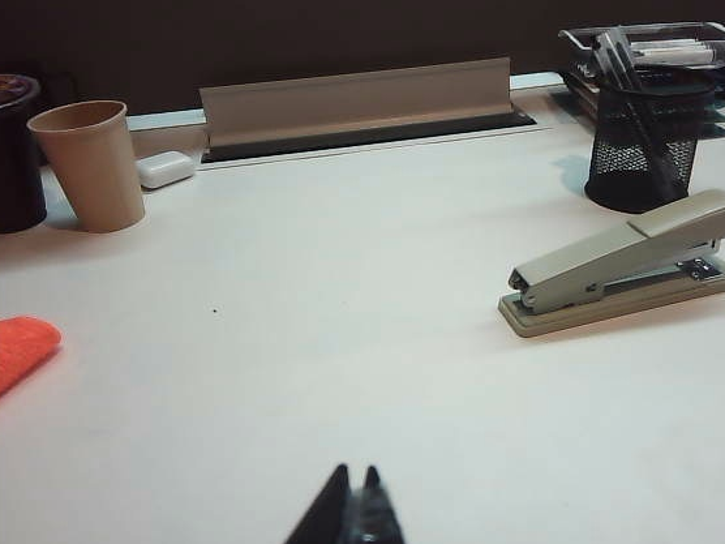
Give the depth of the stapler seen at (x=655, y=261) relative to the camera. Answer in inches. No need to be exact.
14in

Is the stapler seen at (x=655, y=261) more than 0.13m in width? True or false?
False

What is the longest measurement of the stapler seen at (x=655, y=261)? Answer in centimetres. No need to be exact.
13cm

